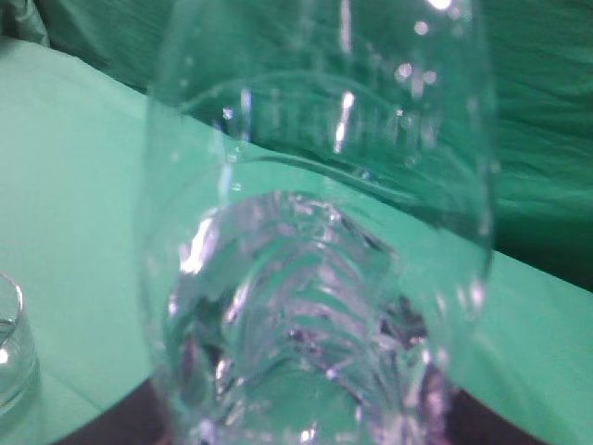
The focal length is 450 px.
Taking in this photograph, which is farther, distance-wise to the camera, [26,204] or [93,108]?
[93,108]

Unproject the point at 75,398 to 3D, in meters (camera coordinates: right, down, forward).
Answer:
(-0.170, 0.146, 0.349)

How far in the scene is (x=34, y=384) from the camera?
0.354 meters

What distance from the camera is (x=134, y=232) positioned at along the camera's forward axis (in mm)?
479

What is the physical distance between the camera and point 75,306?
40.7 cm

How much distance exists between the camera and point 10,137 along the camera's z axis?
57.7cm

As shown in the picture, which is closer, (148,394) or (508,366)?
(148,394)

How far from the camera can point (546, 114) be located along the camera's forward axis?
1.476 ft

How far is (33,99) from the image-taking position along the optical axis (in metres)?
0.646

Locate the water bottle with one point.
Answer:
(315, 233)

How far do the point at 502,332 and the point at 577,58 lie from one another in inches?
10.26

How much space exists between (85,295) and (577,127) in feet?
1.602

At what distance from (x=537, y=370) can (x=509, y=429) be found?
40.1 cm

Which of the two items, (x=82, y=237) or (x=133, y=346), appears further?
(x=82, y=237)

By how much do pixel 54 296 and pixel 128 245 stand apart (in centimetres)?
8.1

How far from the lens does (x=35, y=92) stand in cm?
66.1

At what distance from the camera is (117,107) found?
2.133 ft

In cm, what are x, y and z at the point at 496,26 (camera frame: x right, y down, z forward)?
(18.6, -16.9, 43.3)
